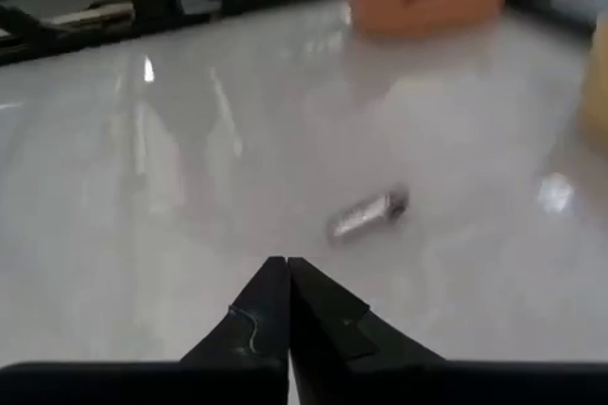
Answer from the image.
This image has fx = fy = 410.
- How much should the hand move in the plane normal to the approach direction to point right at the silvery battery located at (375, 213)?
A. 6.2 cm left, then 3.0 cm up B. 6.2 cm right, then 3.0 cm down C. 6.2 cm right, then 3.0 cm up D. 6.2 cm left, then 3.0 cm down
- B.
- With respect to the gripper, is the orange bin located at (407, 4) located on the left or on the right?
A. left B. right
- B.
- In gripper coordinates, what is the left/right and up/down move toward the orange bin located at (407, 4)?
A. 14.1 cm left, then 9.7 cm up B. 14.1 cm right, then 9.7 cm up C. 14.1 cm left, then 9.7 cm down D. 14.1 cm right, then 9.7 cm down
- B.
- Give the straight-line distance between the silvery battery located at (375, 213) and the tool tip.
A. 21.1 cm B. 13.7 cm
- B.
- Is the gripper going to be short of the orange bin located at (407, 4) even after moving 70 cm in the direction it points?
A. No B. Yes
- A.
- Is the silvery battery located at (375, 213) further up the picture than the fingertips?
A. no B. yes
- B.
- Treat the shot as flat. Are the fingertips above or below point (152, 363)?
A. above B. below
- A.
